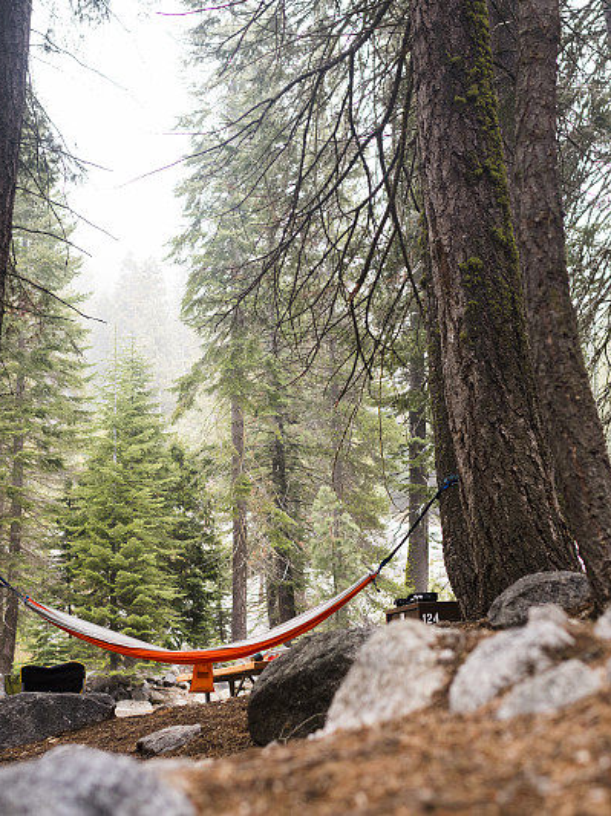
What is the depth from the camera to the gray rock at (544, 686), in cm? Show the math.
Edge pixels: (497, 717), (599, 669)
Real size across the view ≈ 22.9 cm
Apparent size = √((599 − 497)² + (717 − 669)²) = 113 px
Focal length ≈ 700 px
Depth = focal length × real size ÷ apparent size = 700 × 22.9 ÷ 113 = 141.9 cm
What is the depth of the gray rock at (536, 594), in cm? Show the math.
Edge pixels: (487, 614), (588, 581)
Real size across the view ≈ 39.6 cm
Apparent size = √((588 − 487)² + (614 − 581)²) = 106 px
Depth = focal length × real size ÷ apparent size = 700 × 39.6 ÷ 106 = 261.5 cm
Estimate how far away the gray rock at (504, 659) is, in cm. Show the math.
Edge pixels: (448, 699), (567, 620)
Real size across the view ≈ 32.8 cm
Apparent size = √((567 − 448)² + (699 − 620)²) = 143 px
Depth = focal length × real size ÷ apparent size = 700 × 32.8 ÷ 143 = 160.6 cm
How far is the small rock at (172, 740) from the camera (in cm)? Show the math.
Edge pixels: (136, 750), (201, 729)
Real size across the view ≈ 34.0 cm
Apparent size = √((201 − 136)² + (750 − 729)²) = 68 px
Depth = focal length × real size ÷ apparent size = 700 × 34.0 ÷ 68 = 350.0 cm
